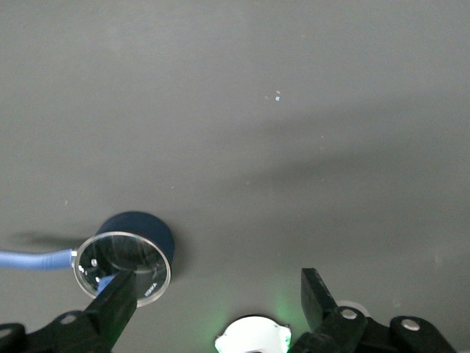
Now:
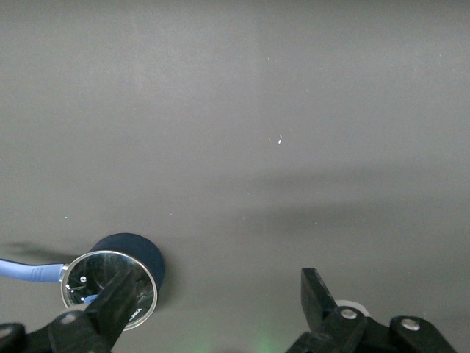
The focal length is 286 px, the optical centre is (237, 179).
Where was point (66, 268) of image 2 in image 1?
[75, 253]
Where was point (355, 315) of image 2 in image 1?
on the gripper
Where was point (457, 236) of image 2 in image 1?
[469, 176]
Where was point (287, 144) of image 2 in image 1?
[286, 99]
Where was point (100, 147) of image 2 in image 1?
[86, 126]
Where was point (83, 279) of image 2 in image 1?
[94, 262]
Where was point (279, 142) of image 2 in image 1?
[277, 98]
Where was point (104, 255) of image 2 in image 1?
[111, 237]
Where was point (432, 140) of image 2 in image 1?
[444, 77]
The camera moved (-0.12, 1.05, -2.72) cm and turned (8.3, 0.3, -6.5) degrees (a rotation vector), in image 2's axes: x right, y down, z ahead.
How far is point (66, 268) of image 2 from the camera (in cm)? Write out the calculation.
Match in image 1: (75, 253)
Lens distortion: small
Corrected for the turn = (75, 253) rotated by (-8.3, -0.3, 6.5) degrees = (56, 279)
Disparity in y = 279 − 268 = 11 px
Pixels from centre = 279 − 179 = 100 px
Depth = (focal length × move down − pixels from centre × move ahead) / disparity = (286 × 1.05 − 100 × (-2.72)) / 11 = (300.3 − (-272)) / 11 = 572.3 / 11 = 52.0 cm
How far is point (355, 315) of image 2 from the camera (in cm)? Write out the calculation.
Match in image 1: it moves with the camera, so can't triangulate
Estimated depth ≈ 10.1 cm
